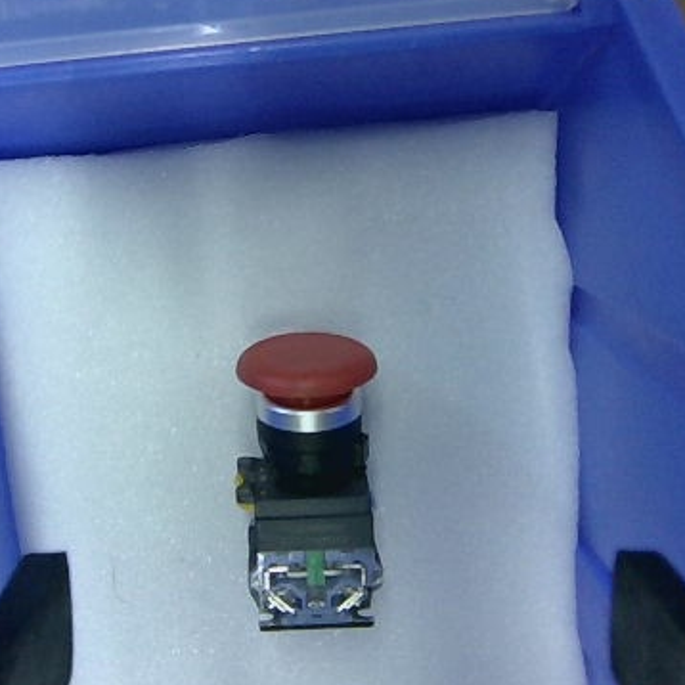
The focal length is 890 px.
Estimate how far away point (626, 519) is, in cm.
23.6
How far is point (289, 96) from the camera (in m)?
0.232
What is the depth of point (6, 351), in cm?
25.8
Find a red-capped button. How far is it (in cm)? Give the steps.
Pixel: (303, 370)
Endpoints: (236, 371), (375, 371)
Size in pixels = 375 - 236 = 139 px
Actual size: about 3.7 cm
Distance from the camera = focal length * actual size / size in pixels = 890 * 3.7 / 139 = 23.7 cm
